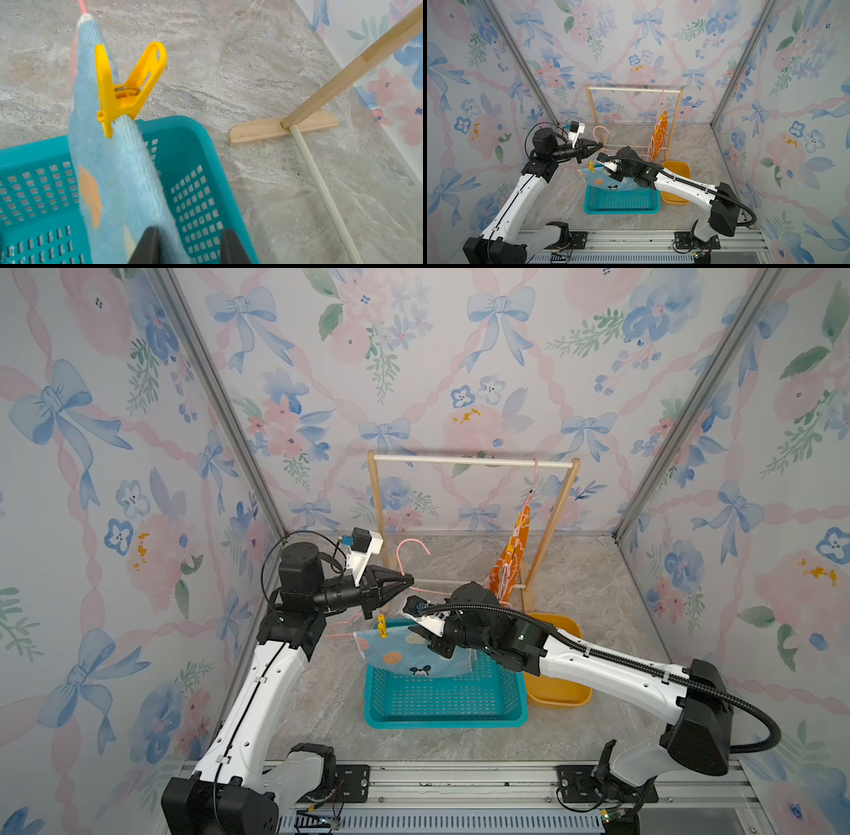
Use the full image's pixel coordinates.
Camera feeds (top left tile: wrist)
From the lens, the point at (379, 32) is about 51.1 cm away.
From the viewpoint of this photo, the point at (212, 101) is 42.5 cm away.
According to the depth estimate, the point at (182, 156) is 29.2 cm from the camera.
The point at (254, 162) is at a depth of 40.7 cm.
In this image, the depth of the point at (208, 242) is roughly 28.5 cm.
